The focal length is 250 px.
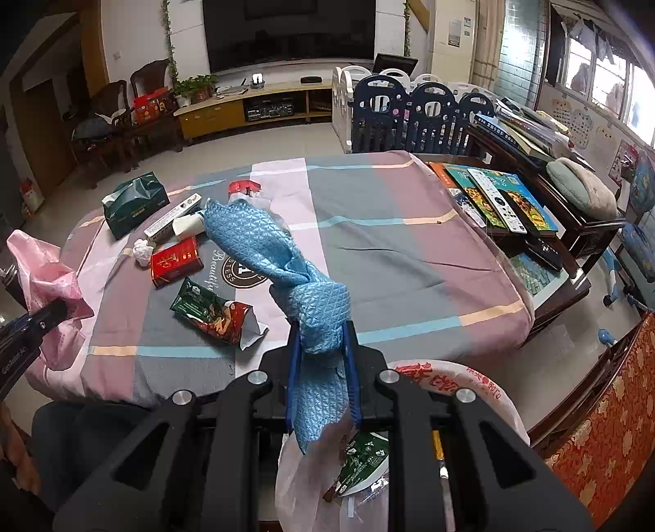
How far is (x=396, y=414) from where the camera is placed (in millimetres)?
59

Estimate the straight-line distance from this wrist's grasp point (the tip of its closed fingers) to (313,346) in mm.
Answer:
22

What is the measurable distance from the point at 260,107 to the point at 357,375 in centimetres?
241.0

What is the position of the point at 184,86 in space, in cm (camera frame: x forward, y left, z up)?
(157.9, 127.1, 161.8)

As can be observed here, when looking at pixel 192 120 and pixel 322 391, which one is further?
pixel 192 120

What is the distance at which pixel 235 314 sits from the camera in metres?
0.253

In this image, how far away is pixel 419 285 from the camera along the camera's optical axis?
33.0 cm

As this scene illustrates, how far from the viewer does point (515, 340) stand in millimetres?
273

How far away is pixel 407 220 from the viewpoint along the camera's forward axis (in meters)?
0.421

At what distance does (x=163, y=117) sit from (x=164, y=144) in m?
0.545

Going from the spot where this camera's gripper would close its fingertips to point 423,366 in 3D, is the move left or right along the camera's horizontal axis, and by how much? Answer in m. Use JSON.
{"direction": "right", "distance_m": 0.108}

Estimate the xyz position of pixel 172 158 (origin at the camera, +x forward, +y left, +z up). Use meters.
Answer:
(1.844, 1.386, 0.974)

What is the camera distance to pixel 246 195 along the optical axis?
0.367 m

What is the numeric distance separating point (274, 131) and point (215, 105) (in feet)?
1.989

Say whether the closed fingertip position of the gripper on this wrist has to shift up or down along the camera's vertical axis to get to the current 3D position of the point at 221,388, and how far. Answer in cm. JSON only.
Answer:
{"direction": "down", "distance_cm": 10.1}

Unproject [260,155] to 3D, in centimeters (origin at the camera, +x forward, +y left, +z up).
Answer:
(168.3, 46.8, 80.7)

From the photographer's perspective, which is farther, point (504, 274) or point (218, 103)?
point (218, 103)

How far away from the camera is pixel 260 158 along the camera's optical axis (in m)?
1.643

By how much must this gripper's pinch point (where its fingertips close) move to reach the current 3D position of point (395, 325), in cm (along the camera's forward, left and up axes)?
(16.3, -8.5, -3.7)

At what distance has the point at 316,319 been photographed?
4.36 inches

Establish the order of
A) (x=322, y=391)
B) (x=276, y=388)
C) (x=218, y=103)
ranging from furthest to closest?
(x=218, y=103), (x=322, y=391), (x=276, y=388)

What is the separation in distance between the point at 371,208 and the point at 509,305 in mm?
288

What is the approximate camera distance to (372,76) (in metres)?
1.159

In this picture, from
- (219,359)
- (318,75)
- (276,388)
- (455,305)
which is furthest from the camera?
(318,75)

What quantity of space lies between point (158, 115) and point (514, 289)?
267.0 cm

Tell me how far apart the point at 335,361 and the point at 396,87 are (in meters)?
1.628

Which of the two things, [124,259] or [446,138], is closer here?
[124,259]
